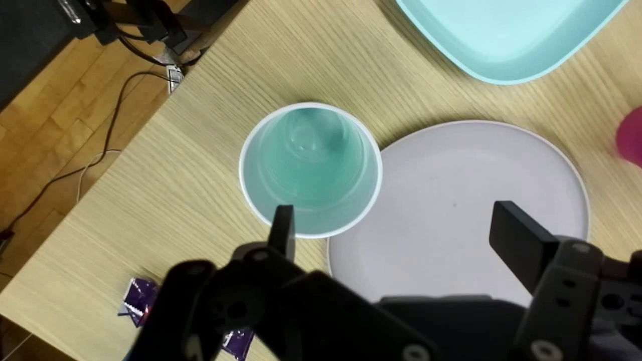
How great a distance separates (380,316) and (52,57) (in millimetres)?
345

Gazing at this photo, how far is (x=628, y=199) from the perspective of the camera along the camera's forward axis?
370mm

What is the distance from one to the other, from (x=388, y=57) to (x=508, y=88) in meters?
0.113

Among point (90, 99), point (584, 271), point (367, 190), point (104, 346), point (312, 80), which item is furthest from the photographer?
point (90, 99)

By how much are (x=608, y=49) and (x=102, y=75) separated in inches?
46.62

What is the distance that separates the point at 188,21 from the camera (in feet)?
1.240

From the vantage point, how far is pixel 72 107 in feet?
3.633

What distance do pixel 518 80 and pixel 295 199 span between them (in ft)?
0.695

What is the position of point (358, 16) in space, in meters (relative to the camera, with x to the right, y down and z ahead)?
(0.030, -0.141, 0.314)

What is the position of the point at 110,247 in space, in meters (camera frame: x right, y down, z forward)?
(-0.229, 0.072, 0.396)

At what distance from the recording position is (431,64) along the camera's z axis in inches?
12.93

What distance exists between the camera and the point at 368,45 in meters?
0.323

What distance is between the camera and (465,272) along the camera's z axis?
15.70 inches

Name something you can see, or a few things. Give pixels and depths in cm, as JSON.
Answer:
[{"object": "lavender-gray dinner plate", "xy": [451, 200], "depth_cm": 36.9}, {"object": "green plastic cup", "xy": [311, 160], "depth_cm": 35.0}]

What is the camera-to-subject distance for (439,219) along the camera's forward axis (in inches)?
14.83

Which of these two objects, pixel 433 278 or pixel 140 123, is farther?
pixel 140 123

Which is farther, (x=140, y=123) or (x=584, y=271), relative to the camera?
(x=140, y=123)

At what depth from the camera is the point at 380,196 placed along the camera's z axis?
368 millimetres
